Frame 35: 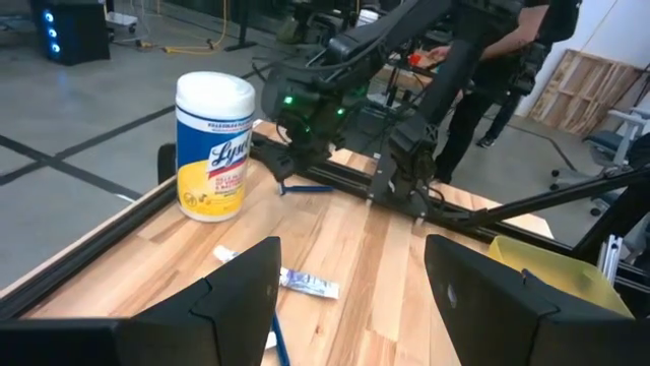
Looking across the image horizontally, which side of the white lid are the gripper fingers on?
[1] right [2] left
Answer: [1]
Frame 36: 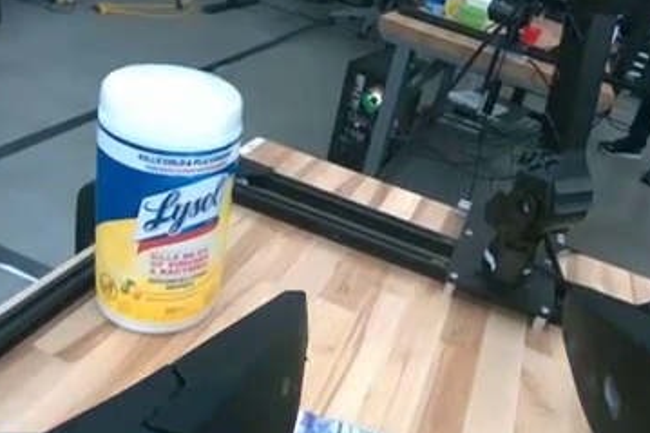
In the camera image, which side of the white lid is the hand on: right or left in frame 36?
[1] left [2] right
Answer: [2]
